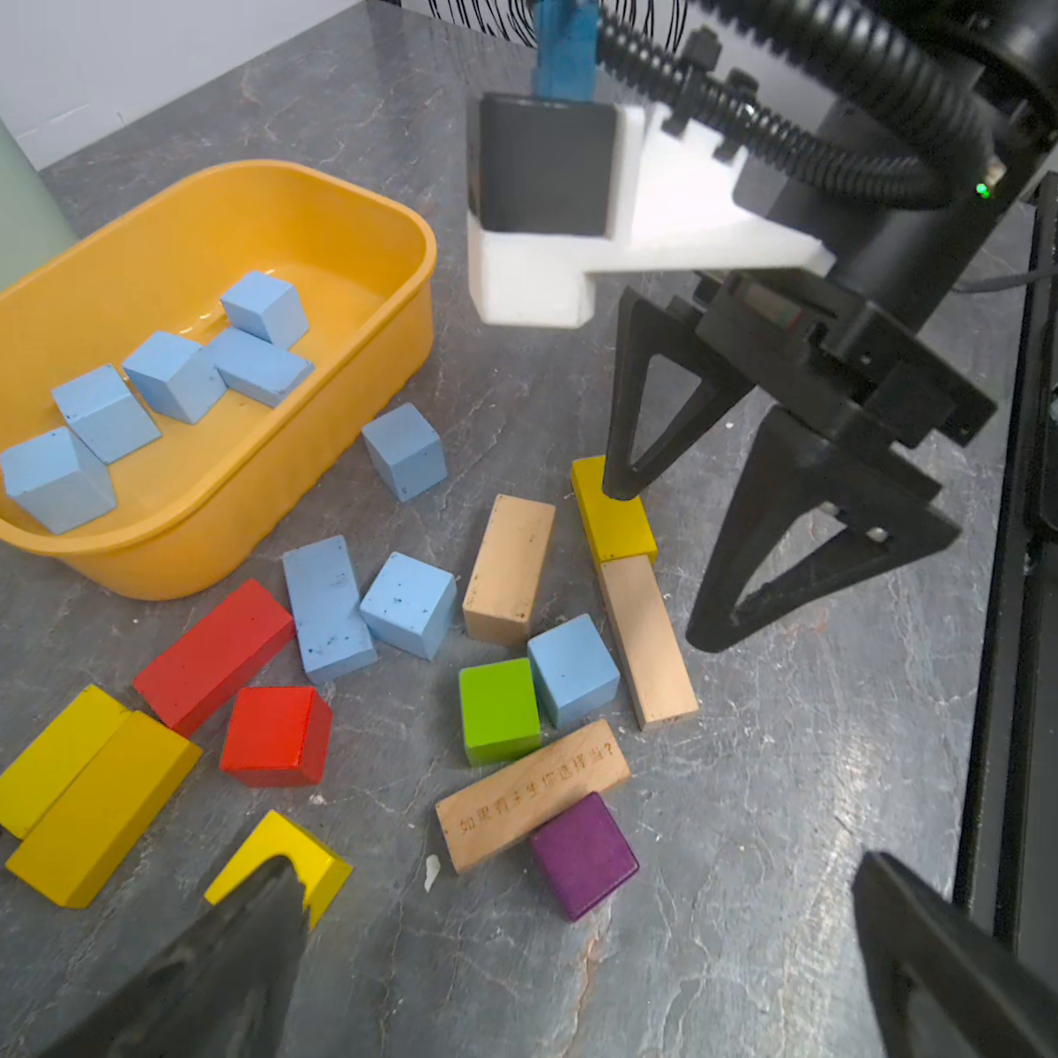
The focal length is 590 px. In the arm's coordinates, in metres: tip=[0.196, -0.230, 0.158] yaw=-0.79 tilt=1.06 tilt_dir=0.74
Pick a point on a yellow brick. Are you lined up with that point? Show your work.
Yellow brick: pixel (617, 532)
Spot straight below the gripper: (550, 916)
Gap right in the picture ≈ 0.030 m
Gap up in the picture ≈ 0.154 m
Picture right, in the arm's axes = (cos(yaw), sin(yaw)) = (cos(-0.79), sin(-0.79)) = (0.704, -0.710)
Picture up, in the arm's axes = (-sin(yaw), cos(yaw)) = (0.710, 0.704)
Move = gap right * picture right + gap up * picture up = 0.030 * (0.704, -0.710) + 0.154 * (0.710, 0.704) = (0.130, 0.087) m
New position = tip + move = (0.196, -0.230) + (0.130, 0.087) = (0.326, -0.143) m
Length of the move = sqrt(0.130^2 + 0.087^2) = 0.156 m
Lined up (within 0.02 m)? 0.156 >= 0.02, so no
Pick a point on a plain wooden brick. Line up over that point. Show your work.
Plain wooden brick: pixel (646, 642)
Spot straight below the gripper: (550, 916)
Gap right in the picture ≈ 0.041 m
Gap up in the picture ≈ 0.098 m
Picture right, in the arm's axes = (cos(yaw), sin(yaw)) = (cos(-0.79), sin(-0.79)) = (0.704, -0.710)
Picture up, in the arm's axes = (-sin(yaw), cos(yaw)) = (0.710, 0.704)
Move = gap right * picture right + gap up * picture up = 0.041 * (0.704, -0.710) + 0.098 * (0.710, 0.704) = (0.098, 0.040) m
New position = tip + move = (0.196, -0.230) + (0.098, 0.040) = (0.294, -0.190) m
Length of the move = sqrt(0.098^2 + 0.040^2) = 0.106 m
Lined up before moving (within 0.02 m)? 0.106 >= 0.02, so no
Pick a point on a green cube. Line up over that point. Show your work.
Green cube: pixel (500, 711)
Spot straight below the gripper: (550, 916)
Gap right in the picture ≈ -0.022 m
Gap up in the picture ≈ 0.063 m
Picture right, in the arm's axes = (cos(yaw), sin(yaw)) = (cos(-0.79), sin(-0.79)) = (0.704, -0.710)
Picture up, in the arm's axes = (-sin(yaw), cos(yaw)) = (0.710, 0.704)
Move = gap right * picture right + gap up * picture up = -0.022 * (0.704, -0.710) + 0.063 * (0.710, 0.704) = (0.029, 0.060) m
New position = tip + move = (0.196, -0.230) + (0.029, 0.060) = (0.225, -0.170) m
Length of the move = sqrt(0.029^2 + 0.060^2) = 0.067 m
Lined up before moving (within 0.02 m)? 0.067 >= 0.02, so no
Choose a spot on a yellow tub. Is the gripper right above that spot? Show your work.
Yellow tub: pixel (148, 569)
Spot straight below the gripper: (550, 916)
Gap right in the picture ≈ -0.170 m
Gap up in the picture ≈ 0.113 m
Picture right, in the arm's axes = (cos(yaw), sin(yaw)) = (cos(-0.79), sin(-0.79)) = (0.704, -0.710)
Picture up, in the arm's axes = (-sin(yaw), cos(yaw)) = (0.710, 0.704)
Move = gap right * picture right + gap up * picture up = -0.170 * (0.704, -0.710) + 0.113 * (0.710, 0.704) = (-0.039, 0.200) m
New position = tip + move = (0.196, -0.230) + (-0.039, 0.200) = (0.157, -0.030) m
Length of the move = sqrt((-0.039)^2 + 0.200^2) = 0.204 m
Lined up (within 0.02 m)? 0.204 >= 0.02, so no
